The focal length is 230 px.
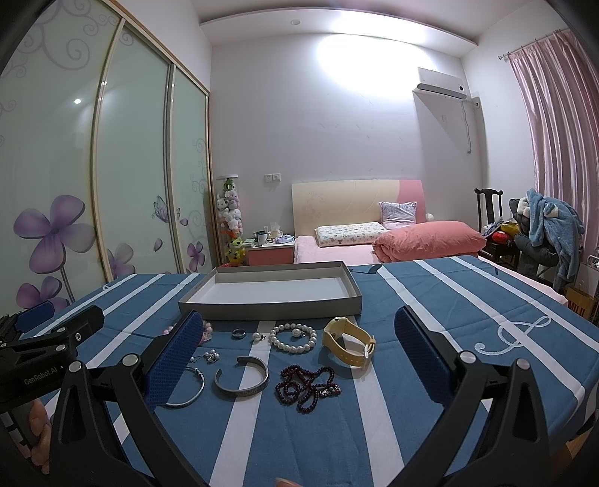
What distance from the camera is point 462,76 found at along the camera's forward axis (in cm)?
200.7

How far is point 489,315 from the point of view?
0.282m

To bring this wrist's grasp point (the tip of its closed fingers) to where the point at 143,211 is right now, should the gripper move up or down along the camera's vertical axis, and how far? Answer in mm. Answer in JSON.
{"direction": "up", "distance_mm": 245}

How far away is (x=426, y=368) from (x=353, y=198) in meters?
2.415

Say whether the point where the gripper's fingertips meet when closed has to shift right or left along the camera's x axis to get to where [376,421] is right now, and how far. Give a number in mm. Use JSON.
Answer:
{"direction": "right", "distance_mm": 72}

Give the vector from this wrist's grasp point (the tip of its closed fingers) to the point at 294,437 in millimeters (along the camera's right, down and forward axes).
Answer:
(-6, 141, 27)

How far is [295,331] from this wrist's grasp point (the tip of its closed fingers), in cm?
21.8

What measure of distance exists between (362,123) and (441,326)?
251.2 centimetres

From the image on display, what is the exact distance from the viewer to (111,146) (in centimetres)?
88.7

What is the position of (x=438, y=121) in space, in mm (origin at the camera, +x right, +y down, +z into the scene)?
(1754, -1527, 2225)

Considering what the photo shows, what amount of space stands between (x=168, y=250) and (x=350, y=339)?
5.408ft

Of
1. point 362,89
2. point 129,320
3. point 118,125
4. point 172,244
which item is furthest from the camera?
point 362,89

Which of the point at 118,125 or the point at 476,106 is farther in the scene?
the point at 476,106

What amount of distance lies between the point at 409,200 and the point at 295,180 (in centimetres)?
127.3

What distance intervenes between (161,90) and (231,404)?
205.0cm

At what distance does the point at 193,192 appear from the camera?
199.1cm

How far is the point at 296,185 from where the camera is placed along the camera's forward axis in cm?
237.9

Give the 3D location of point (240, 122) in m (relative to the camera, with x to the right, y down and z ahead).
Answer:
(-0.656, -1.356, 2.284)

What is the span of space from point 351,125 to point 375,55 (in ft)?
3.754

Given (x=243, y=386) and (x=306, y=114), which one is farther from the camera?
(x=306, y=114)

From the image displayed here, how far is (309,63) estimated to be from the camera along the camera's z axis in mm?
2123

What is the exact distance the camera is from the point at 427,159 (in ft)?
7.630

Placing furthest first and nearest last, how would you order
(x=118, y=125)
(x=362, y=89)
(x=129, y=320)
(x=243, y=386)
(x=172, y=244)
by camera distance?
(x=362, y=89) → (x=172, y=244) → (x=118, y=125) → (x=129, y=320) → (x=243, y=386)

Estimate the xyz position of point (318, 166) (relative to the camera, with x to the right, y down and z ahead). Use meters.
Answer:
(0.210, -0.826, 2.378)

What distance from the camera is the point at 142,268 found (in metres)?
1.222

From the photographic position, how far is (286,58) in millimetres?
2110

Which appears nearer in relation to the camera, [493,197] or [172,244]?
[172,244]
